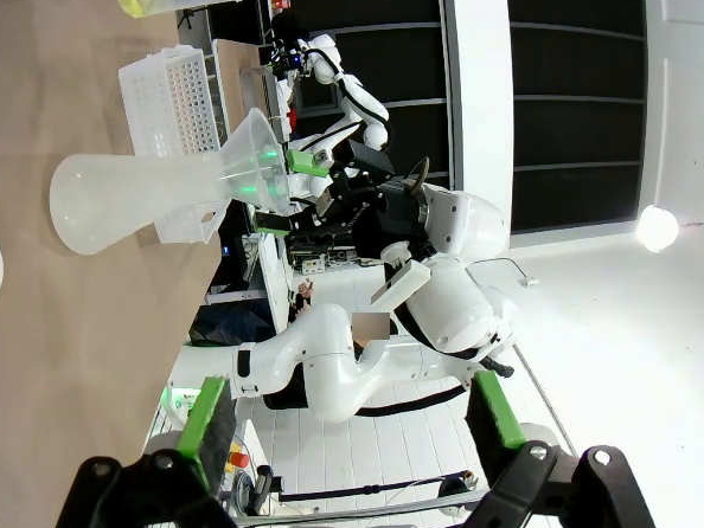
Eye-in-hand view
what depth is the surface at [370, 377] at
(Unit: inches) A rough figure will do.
32 in
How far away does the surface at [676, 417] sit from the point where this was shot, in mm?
2305 mm
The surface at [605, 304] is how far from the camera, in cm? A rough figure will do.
360 cm
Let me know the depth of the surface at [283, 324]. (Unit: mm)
2235 mm
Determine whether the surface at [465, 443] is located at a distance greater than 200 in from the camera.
No
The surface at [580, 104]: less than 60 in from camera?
No
